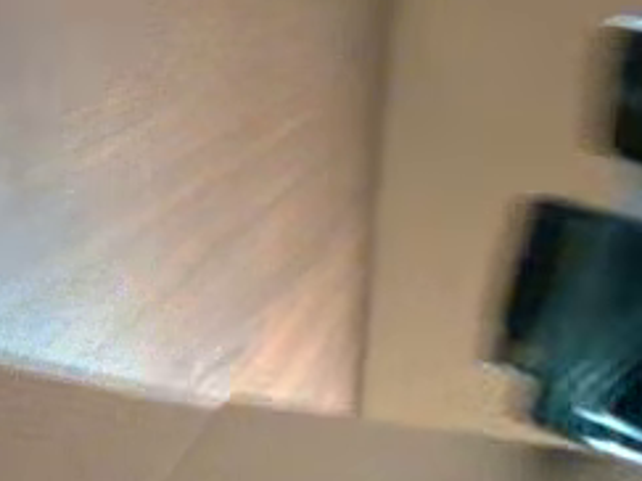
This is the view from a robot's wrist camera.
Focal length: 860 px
(1) What is the depth value of the point at column 476, row 410? Give it in inches. Roughly is fine.
Solution: 36
(2) What is the depth value of the point at column 141, row 196? Give it in inches. Roughly is fine.
Solution: 15
(3) What is the depth value of the point at column 334, row 471? Give it in inches. Roughly is fine.
Solution: 8
(4) What is the depth value of the point at column 167, row 51? Give it in inches. Roughly is fine.
Solution: 15
(5) What is the depth value of the point at column 400, row 212? Give it in inches. Roughly is fine.
Solution: 34
(6) What is the depth value of the point at column 564, row 1? Give it in inches. Roughly is fine.
Solution: 31
(7) Quick one: depth of the point at column 54, row 297? Give it in inches. Roughly is fine.
Solution: 13
(8) From the point at column 54, row 297, how far is the point at column 167, row 51? Give it in inches. Roughly is fine.
Solution: 5
